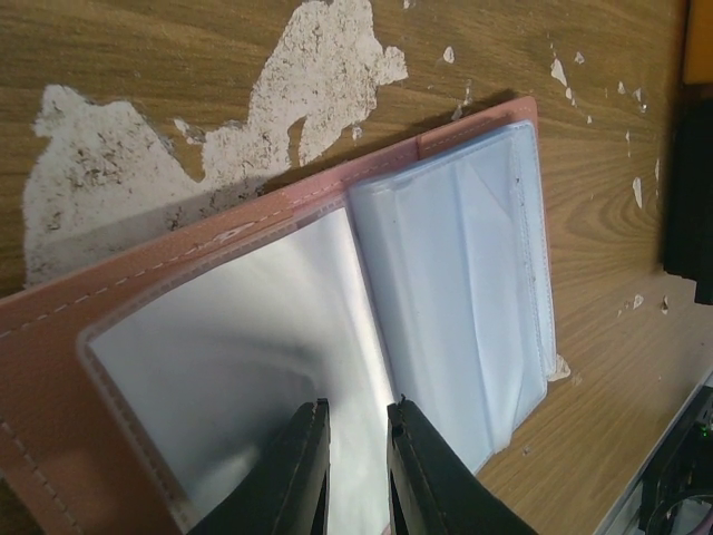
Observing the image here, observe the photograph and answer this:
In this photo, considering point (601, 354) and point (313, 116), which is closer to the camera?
point (313, 116)

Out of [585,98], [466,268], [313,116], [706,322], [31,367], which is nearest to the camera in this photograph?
[31,367]

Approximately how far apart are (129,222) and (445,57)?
93mm

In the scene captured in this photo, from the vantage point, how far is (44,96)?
0.063m

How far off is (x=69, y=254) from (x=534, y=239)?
126mm

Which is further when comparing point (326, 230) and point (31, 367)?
point (326, 230)

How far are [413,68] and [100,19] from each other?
0.072 m

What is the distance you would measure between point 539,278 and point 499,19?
0.083 metres

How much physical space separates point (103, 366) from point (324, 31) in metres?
0.078

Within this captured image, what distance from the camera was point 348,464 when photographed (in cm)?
10.9

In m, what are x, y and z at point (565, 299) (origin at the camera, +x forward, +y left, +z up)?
(0.194, -0.094, -0.012)

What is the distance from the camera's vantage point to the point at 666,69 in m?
0.247

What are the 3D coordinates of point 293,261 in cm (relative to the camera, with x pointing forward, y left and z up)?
(9.0, 1.3, 0.2)

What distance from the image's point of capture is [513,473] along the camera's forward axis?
182 mm

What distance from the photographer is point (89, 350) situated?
0.068m

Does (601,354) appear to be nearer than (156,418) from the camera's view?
No

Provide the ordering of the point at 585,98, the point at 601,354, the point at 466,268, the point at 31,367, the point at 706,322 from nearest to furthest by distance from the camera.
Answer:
the point at 31,367
the point at 466,268
the point at 585,98
the point at 601,354
the point at 706,322

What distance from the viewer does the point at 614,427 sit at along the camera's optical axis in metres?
0.271

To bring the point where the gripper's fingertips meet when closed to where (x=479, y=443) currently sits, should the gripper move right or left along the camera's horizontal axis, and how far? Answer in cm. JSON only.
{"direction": "right", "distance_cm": 3.8}

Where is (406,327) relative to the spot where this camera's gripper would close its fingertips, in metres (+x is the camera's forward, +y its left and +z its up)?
(0.014, -0.012, 0.021)

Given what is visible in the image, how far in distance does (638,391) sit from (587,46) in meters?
0.234

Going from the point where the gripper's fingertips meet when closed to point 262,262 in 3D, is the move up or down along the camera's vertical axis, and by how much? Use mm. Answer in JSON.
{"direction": "up", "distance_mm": 36}

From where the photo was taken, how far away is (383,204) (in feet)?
0.318

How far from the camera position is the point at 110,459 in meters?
0.072

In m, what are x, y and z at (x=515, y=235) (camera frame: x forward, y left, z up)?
(0.132, -0.049, 0.011)

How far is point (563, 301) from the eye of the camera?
0.193 meters

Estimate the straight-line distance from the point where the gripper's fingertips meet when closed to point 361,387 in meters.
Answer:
0.014
